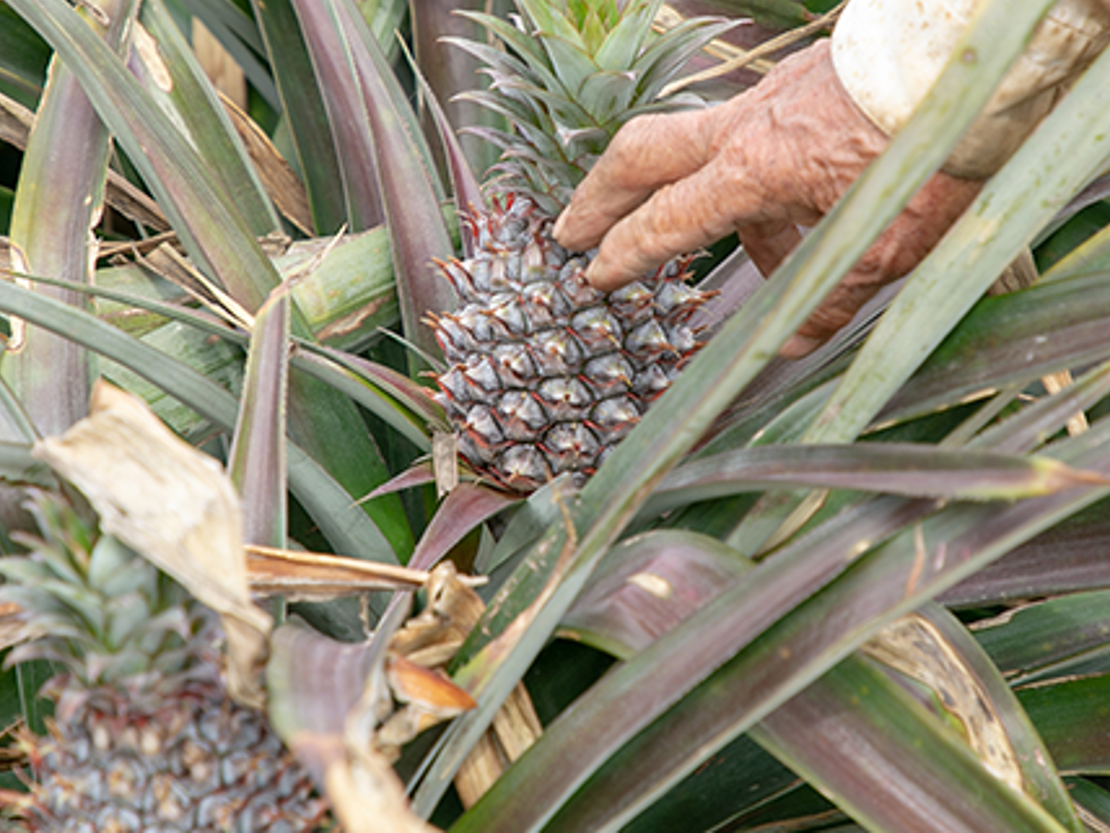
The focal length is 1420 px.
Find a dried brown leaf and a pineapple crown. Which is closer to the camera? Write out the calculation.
Dried brown leaf: pixel (169, 515), depth ≈ 44.1 cm
Pineapple crown: pixel (577, 68), depth ≈ 60.1 cm
Compare the depths: 44.1 < 60.1
Answer: dried brown leaf
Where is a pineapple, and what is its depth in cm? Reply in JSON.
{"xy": [512, 260], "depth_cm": 64.2}
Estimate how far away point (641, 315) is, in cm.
63.9
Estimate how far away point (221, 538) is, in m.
0.437
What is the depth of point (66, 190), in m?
0.677
